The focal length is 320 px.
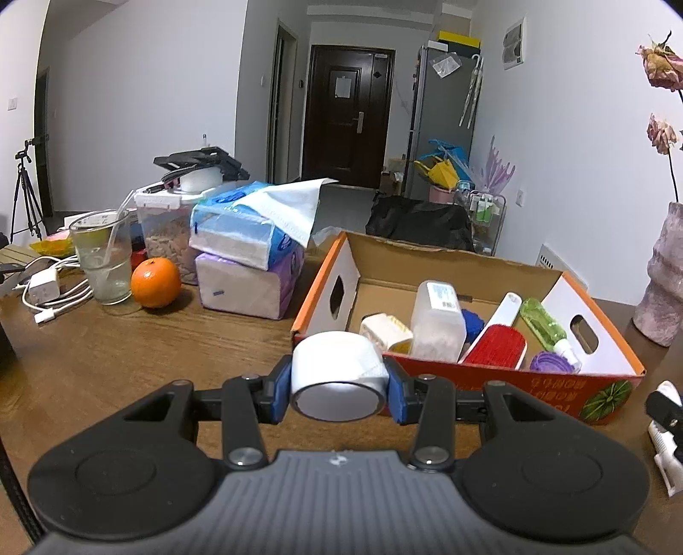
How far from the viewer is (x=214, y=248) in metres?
0.326

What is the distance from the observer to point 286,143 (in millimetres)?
3711

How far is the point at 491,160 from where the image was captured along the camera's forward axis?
205.7cm

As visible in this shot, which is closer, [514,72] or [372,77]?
[514,72]

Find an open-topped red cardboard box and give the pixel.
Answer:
(470,384)

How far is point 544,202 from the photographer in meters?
1.310

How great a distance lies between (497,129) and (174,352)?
2433 mm

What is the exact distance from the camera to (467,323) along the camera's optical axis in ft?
1.132

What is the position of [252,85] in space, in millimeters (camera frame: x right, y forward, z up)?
(-793, 2422, 1813)

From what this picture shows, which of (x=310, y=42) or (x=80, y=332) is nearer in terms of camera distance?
(x=80, y=332)

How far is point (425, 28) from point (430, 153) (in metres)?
2.528

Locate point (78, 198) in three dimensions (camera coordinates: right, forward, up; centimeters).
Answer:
(-302.9, 267.6, 99.4)

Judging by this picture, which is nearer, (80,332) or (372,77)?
(80,332)

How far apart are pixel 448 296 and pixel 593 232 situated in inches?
41.90

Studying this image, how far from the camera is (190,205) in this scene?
1.121 feet

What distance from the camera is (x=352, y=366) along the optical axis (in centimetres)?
12.1

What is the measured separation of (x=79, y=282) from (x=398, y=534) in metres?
0.534

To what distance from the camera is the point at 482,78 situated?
7.304ft

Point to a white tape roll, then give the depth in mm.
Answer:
(337, 372), 119 mm
